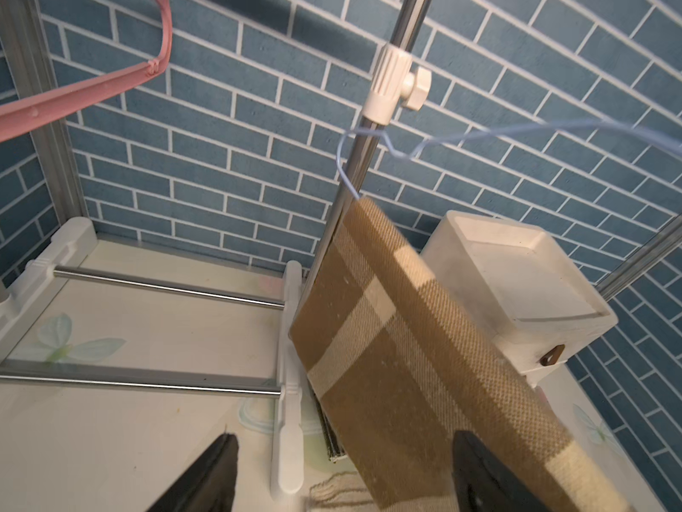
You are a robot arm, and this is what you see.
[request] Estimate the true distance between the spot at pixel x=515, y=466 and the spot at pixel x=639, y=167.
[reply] Approximately 0.712 metres.
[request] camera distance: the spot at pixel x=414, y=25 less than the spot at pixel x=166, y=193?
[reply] Yes.
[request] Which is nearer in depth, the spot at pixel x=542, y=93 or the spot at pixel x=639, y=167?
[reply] The spot at pixel x=542, y=93.
